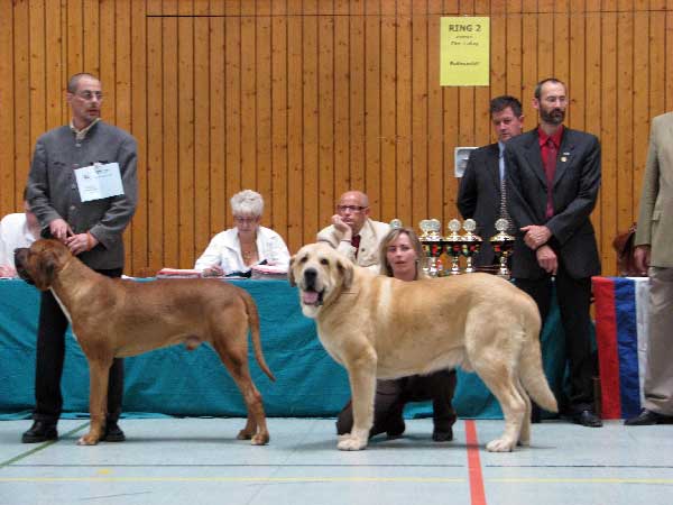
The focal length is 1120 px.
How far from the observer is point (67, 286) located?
5484mm

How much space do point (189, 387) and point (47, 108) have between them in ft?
12.0

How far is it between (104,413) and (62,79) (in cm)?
434

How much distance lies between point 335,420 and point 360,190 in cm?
304

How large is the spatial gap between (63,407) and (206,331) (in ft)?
4.62

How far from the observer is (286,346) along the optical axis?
6.38 meters

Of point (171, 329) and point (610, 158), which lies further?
point (610, 158)

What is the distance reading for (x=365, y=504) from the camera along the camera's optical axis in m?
3.94

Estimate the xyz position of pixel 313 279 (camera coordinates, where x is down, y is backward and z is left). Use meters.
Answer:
(0.13, -5.15, 0.11)

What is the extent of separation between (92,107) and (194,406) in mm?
1852

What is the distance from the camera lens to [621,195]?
8.93 meters

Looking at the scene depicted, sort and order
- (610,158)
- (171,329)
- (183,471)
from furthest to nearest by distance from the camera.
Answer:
(610,158) > (171,329) > (183,471)

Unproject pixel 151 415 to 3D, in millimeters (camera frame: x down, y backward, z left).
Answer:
(943, -6473, 1067)

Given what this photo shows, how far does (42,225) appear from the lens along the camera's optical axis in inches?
224

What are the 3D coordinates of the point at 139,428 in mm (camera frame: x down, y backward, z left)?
(959, -6117, 1075)

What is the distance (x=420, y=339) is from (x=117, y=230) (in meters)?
1.63

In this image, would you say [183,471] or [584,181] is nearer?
[183,471]

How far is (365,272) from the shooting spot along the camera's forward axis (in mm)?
5387

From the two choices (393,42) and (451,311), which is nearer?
(451,311)

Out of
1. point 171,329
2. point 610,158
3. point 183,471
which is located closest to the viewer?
point 183,471

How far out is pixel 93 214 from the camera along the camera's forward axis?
5656mm

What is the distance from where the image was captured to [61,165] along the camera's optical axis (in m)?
5.65

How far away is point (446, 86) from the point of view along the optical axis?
29.6ft
